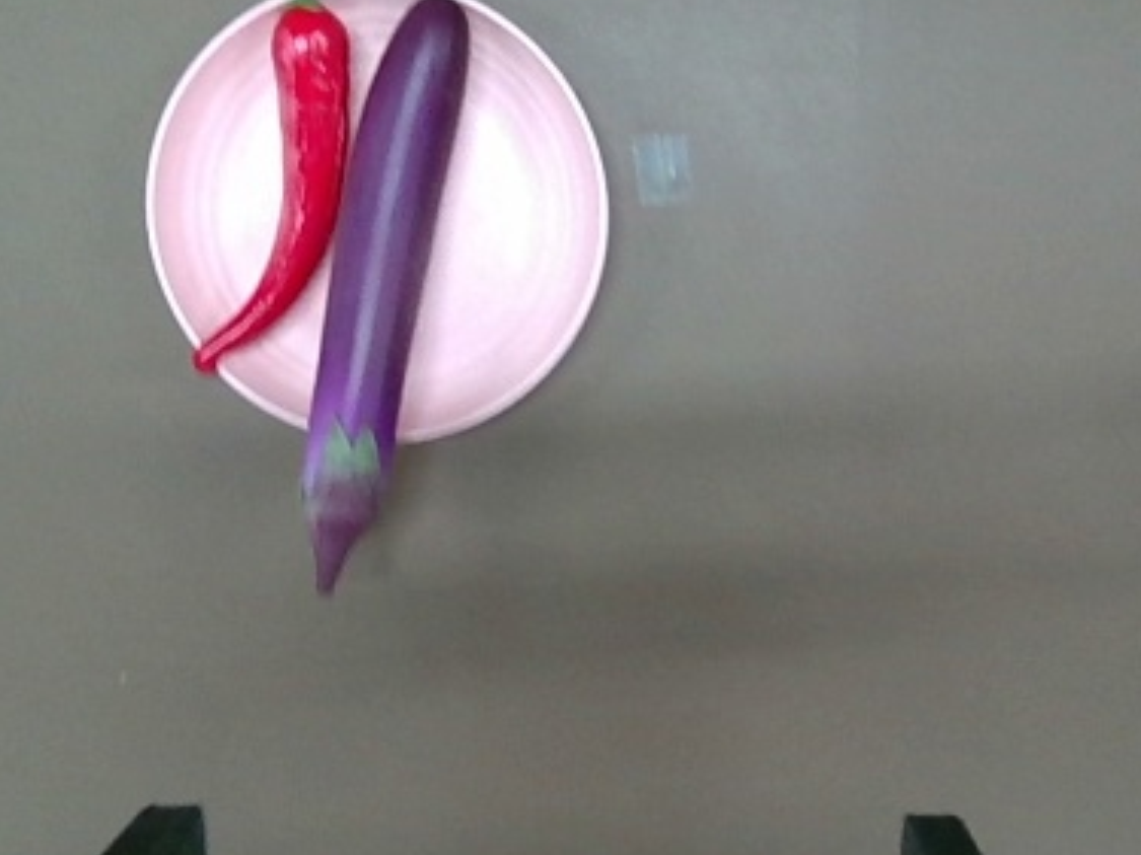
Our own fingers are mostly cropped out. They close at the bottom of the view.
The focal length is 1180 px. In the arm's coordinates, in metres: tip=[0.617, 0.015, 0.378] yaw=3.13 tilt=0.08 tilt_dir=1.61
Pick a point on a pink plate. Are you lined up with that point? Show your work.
Pink plate: at (537, 226)
Spot straight below the gripper: (607, 383)
Offset right in the picture: about -0.030 m
Offset up in the picture: about 0.073 m
Picture right, in the arm's axes = (cos(yaw), sin(yaw)) = (cos(3.13), sin(3.13)) = (-1.000, 0.012)
Picture up, in the arm's axes = (-sin(yaw), cos(yaw)) = (-0.012, -1.000)
Move = offset right * picture right + offset up * picture up = -0.030 * (-1.000, 0.012) + 0.073 * (-0.012, -1.000) = (0.029, -0.073) m
Target = tip + move = (0.617, 0.015) + (0.029, -0.073) = (0.646, -0.058) m
Length of the move = sqrt(0.029^2 + (-0.073)^2) = 0.079 m
Lined up (within 0.02 m)? 0.079 >= 0.02, so no
